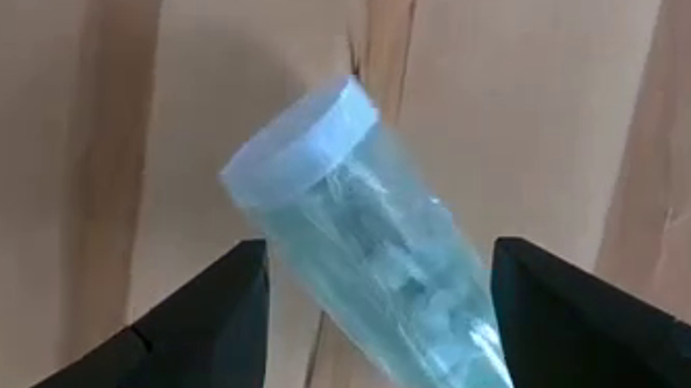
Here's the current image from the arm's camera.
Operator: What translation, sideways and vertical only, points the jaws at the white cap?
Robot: left 2 centimetres, up 1 centimetre
